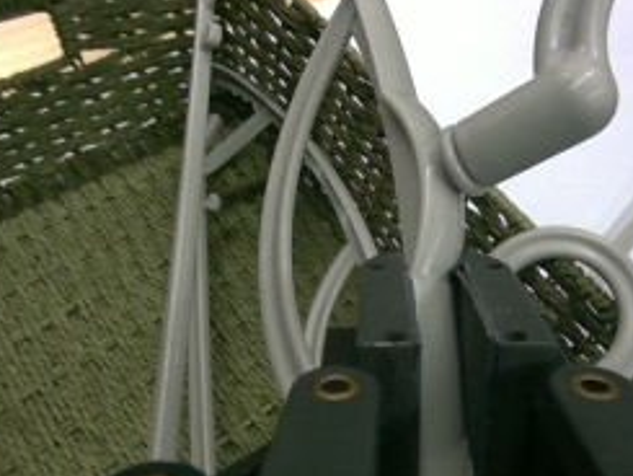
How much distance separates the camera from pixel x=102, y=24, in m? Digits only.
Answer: 0.285
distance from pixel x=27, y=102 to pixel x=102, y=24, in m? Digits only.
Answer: 0.052
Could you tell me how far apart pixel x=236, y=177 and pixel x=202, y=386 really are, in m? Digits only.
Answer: 0.128
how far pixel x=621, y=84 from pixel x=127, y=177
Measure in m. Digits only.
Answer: 0.390
